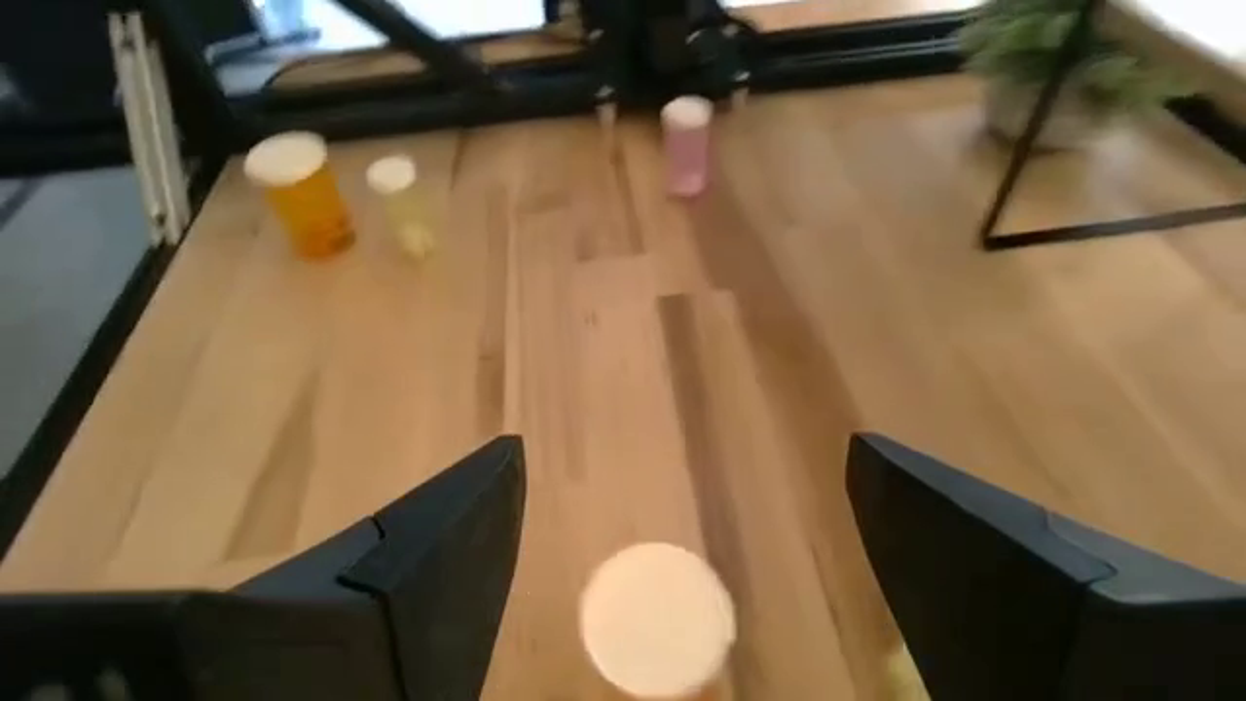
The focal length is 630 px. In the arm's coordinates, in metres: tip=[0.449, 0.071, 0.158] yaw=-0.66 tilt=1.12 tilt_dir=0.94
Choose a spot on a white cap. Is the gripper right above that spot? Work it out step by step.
White cap: at (655, 600)
Where the gripper would land: (697, 654)
Gap right in the image ≈ -0.012 m
Gap up in the image ≈ 0.016 m
Image right, in the arm's axes = (cos(yaw), sin(yaw)) = (cos(-0.66), sin(-0.66)) = (0.790, -0.613)
Image up, in the arm's axes = (-sin(yaw), cos(yaw)) = (0.613, 0.790)
Move = gap right · image right + gap up · image up = -0.012 · (0.790, -0.613) + 0.016 · (0.613, 0.790) = (0.000, 0.020) m
New position = tip + move = (0.449, 0.071) + (0.000, 0.020) = (0.449, 0.091) m
Distance to move = √(0.000² + 0.020²) = 0.02000 m
Lined up (within 0.02 m)? 0.02000 ≥ 0.02, so no
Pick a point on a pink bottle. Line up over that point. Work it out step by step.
Pink bottle: at (690, 110)
Where the gripper would land: (697, 654)
Gap right in the image ≈ 0.017 m
Gap up in the image ≈ 0.318 m
Image right, in the arm's axes = (cos(yaw), sin(yaw)) = (cos(-0.66), sin(-0.66)) = (0.790, -0.613)
Image up, in the arm's axes = (-sin(yaw), cos(yaw)) = (0.613, 0.790)
Move = gap right · image right + gap up · image up = 0.017 · (0.790, -0.613) + 0.318 · (0.613, 0.790) = (0.208, 0.241) m
New position = tip + move = (0.449, 0.071) + (0.208, 0.241) = (0.657, 0.312) m
Distance to move = √(0.208² + 0.241²) = 0.318 m
Lined up already (within 0.02 m)? 0.318 ≥ 0.02, so no
